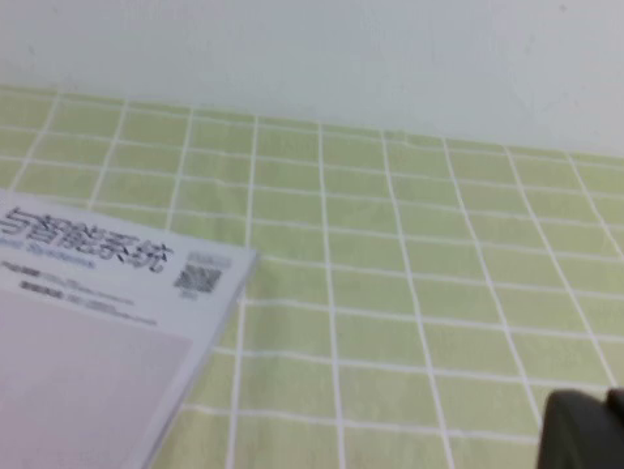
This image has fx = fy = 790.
Q: Say the depth of pixel <293, 358>. A rough figure will do.
A: 39 cm
Q: Does the camera see pixel <401, 438> from a shorter distance than pixel <67, 52>? Reply YES or NO.
A: YES
Q: Between pixel <222, 389> and pixel <487, 229>, which is nearer the lens?
A: Pixel <222, 389>
